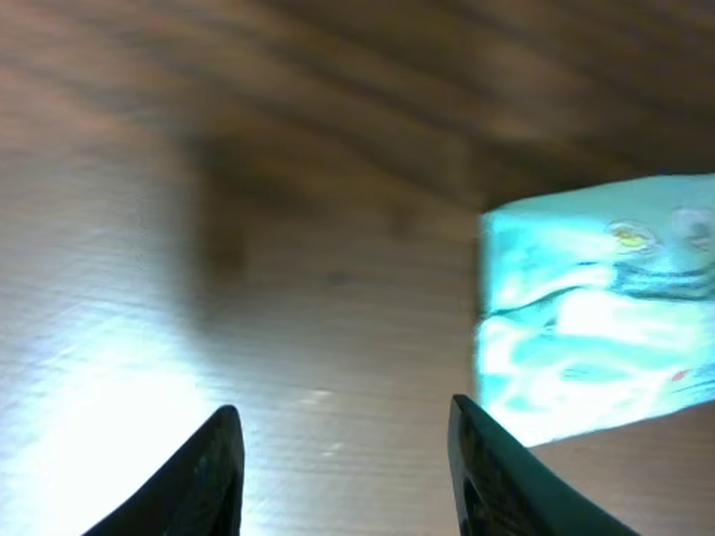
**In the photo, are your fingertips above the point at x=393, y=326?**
No.

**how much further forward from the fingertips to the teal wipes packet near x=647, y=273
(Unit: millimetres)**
45 millimetres.

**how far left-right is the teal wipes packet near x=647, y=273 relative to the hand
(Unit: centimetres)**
Right: 8.4 centimetres.

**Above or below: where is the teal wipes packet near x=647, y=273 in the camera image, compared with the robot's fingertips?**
Above.

